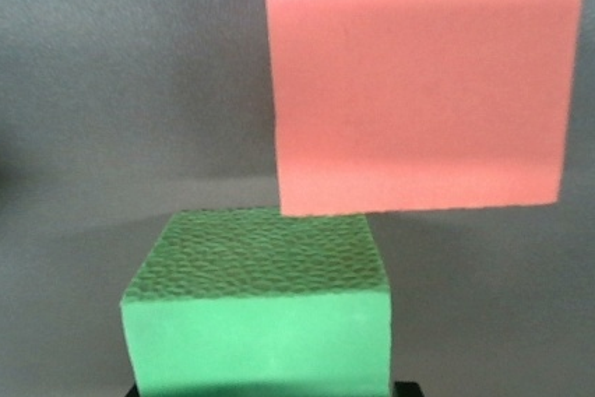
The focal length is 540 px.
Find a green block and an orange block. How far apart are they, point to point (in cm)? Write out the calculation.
Green block: pixel (259, 357), depth: about 12.7 cm
Orange block: pixel (419, 42), depth: about 10.1 cm
Difference across the image: about 7.3 cm
Depth difference = 12.7 - 10.1 = 2.6 cm
Straight-line distance = sqrt(difference across the image^2 + depth difference^2) = sqrt(7.3^2 + 2.6^2) = 7.7 cm
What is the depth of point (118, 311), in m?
0.187
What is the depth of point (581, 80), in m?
0.162
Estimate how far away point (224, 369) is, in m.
0.128
